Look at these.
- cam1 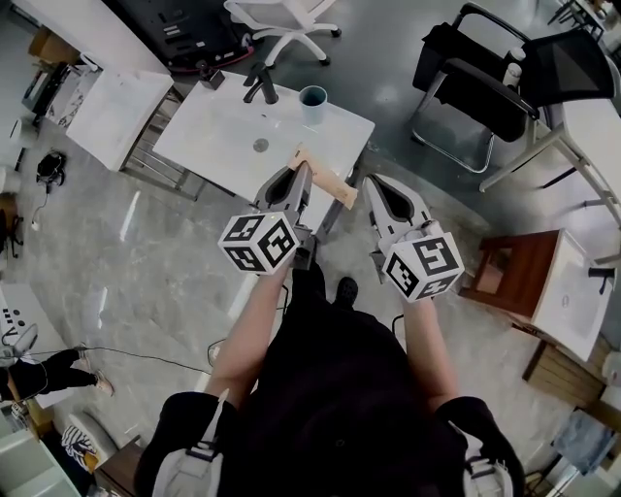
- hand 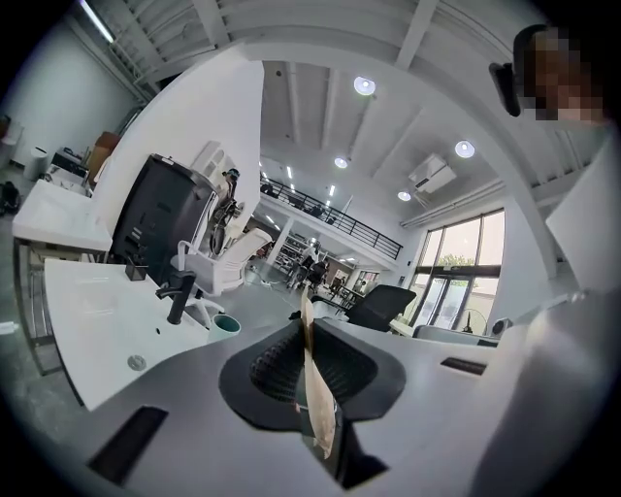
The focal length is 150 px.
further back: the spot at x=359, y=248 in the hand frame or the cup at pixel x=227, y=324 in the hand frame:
the spot at x=359, y=248 in the hand frame
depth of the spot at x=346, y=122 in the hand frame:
423 centimetres
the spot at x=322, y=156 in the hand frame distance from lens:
575 centimetres
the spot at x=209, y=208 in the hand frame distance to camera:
116 centimetres
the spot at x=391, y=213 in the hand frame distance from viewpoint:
632 centimetres
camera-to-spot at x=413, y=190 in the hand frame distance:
480 centimetres
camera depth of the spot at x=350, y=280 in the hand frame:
657 centimetres
